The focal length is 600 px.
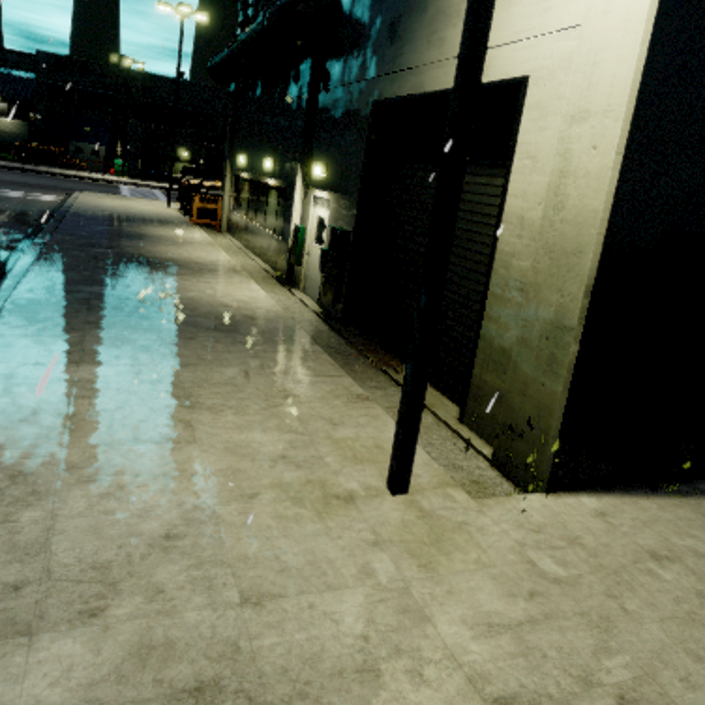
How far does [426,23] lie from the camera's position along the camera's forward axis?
9.46 metres

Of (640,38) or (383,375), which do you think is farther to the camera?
(383,375)

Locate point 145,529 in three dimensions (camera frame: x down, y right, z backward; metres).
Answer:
(1.38, -1.63, -4.95)

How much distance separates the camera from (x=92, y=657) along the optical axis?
3.72m

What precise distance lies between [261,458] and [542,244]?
3.78 meters

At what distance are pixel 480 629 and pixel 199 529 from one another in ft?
7.61

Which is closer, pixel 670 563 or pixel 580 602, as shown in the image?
pixel 580 602

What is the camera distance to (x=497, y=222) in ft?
24.6

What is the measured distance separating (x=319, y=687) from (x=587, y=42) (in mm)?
6123

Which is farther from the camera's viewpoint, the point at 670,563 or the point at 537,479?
the point at 537,479

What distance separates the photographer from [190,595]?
4.30m

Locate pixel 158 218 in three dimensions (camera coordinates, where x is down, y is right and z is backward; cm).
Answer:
(-598, -847, -2656)

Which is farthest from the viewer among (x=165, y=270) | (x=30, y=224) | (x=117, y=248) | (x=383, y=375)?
(x=30, y=224)

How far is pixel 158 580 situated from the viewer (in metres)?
4.41

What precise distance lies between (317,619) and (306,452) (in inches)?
98.7

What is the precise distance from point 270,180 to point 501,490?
14679 mm

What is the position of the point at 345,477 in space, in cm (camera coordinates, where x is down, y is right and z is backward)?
(125, -5, -620)

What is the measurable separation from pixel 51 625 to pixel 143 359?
524 centimetres

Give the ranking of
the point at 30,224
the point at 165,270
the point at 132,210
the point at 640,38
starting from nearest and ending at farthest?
1. the point at 640,38
2. the point at 165,270
3. the point at 30,224
4. the point at 132,210

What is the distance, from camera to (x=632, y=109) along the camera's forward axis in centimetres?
533

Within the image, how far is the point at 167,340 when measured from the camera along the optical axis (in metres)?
9.78

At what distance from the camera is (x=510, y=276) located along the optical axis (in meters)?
7.29

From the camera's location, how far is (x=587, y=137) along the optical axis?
5.80m
